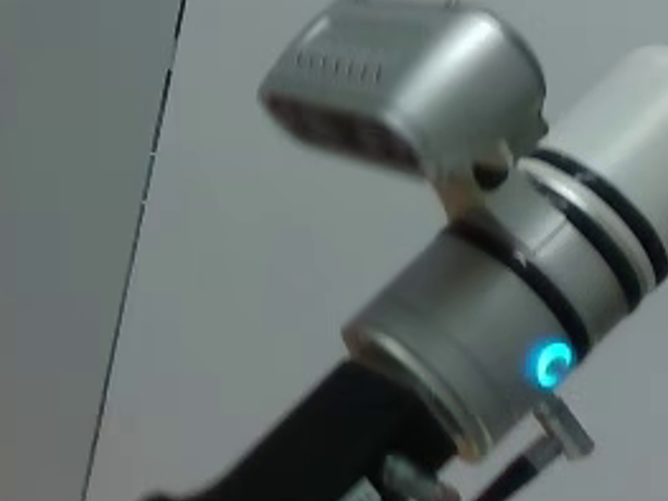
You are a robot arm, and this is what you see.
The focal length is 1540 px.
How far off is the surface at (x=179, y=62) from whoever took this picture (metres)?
0.978 metres
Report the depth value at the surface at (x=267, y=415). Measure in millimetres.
949 millimetres
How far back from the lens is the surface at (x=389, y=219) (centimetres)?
94.7 centimetres
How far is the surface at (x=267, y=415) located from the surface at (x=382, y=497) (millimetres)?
482 millimetres
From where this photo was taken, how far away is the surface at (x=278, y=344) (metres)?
0.953 metres
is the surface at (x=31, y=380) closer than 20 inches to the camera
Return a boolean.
False
